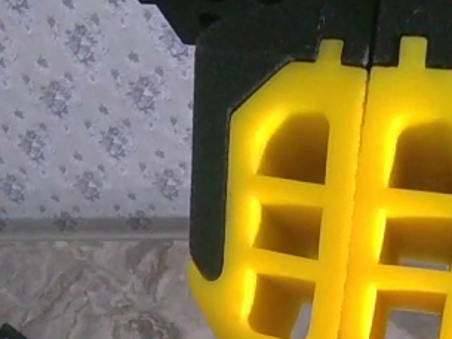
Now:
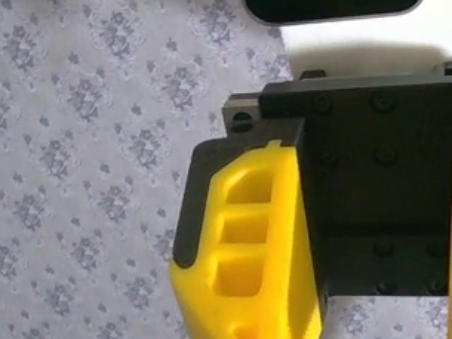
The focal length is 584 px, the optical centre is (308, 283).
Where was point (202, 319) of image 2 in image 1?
moved
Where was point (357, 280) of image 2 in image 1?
moved
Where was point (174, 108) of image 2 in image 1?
out of view
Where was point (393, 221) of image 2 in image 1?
out of view
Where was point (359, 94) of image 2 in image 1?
moved
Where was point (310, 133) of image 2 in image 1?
moved
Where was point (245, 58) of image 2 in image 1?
out of view
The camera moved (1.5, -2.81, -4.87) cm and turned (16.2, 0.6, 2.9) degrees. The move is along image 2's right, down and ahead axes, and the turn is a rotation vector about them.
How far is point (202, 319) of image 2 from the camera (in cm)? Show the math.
In image 1: it moved, so can't triangulate
Depth ≈ 11.5 cm
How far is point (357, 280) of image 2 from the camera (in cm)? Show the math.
In image 1: it moved, so can't triangulate
Depth ≈ 18.1 cm
